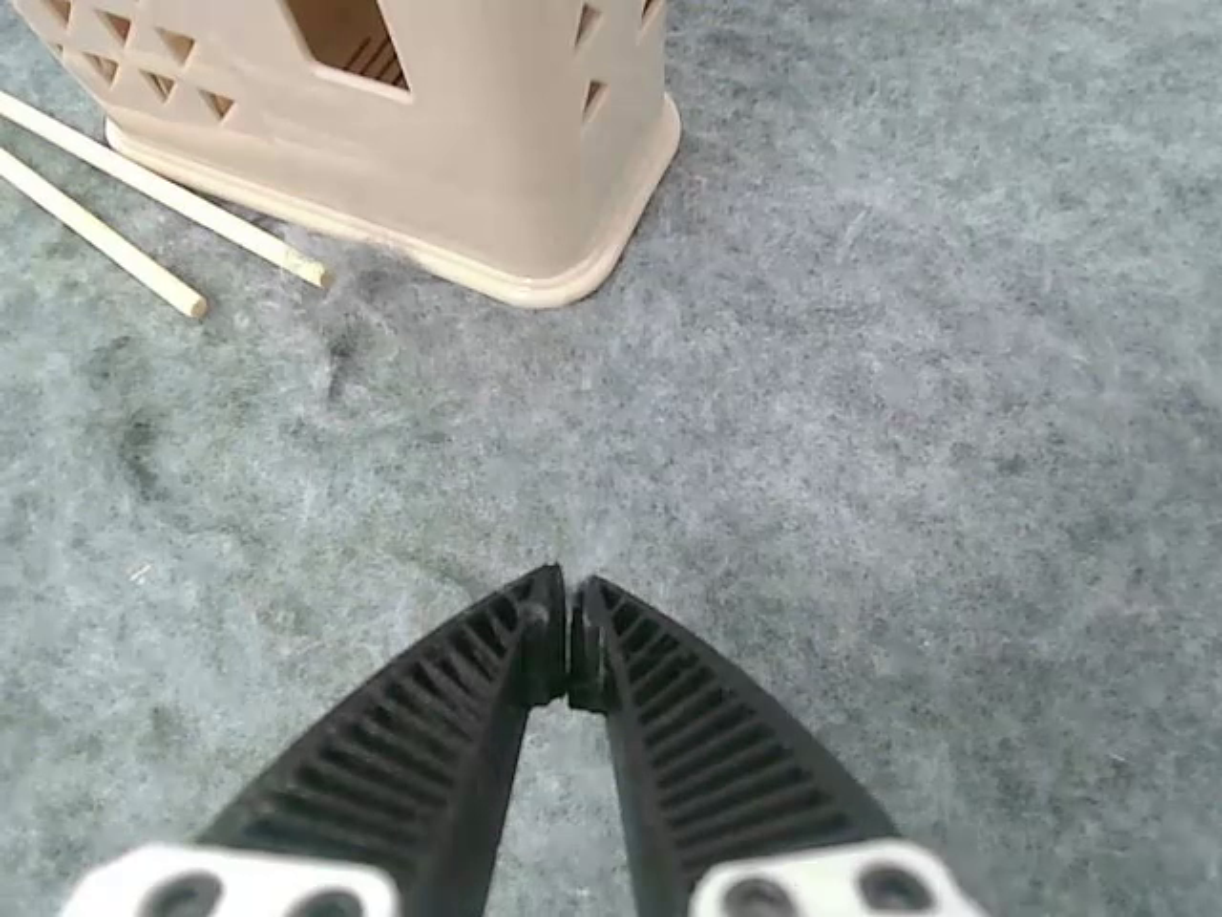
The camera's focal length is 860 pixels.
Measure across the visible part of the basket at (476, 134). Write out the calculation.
Actual span ~ 13.8 cm
Edges: (123, 153), (674, 153)
Span in the image = 674 - 123 = 551 px
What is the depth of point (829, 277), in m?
0.199
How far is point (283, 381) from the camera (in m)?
0.194
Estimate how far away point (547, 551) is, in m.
0.176
